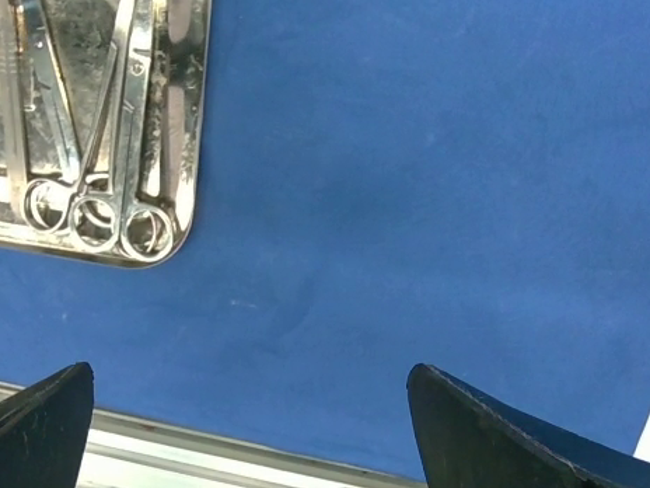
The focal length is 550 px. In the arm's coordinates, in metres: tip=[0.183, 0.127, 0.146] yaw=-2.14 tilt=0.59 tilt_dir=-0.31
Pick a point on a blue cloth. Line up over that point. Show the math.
Blue cloth: pixel (447, 156)
Where the gripper would land: (299, 266)
Error right in the picture ~ 0.066 m
Error up in the picture ~ 0.054 m
Picture right, in the arm's axes = (cos(yaw), sin(yaw)) = (cos(-2.14), sin(-2.14)) = (-0.539, -0.842)
Picture up, in the arm's axes = (-sin(yaw), cos(yaw)) = (0.842, -0.539)
Move = error right * picture right + error up * picture up = 0.066 * (-0.539, -0.842) + 0.054 * (0.842, -0.539) = (0.010, -0.085) m
New position = tip + move = (0.183, 0.127) + (0.010, -0.085) = (0.193, 0.042) m
Distance to move = sqrt(0.010**2 + (-0.085)**2) = 0.086 m
Lined up already (within 0.02 m)? 0.086 >= 0.02, so no
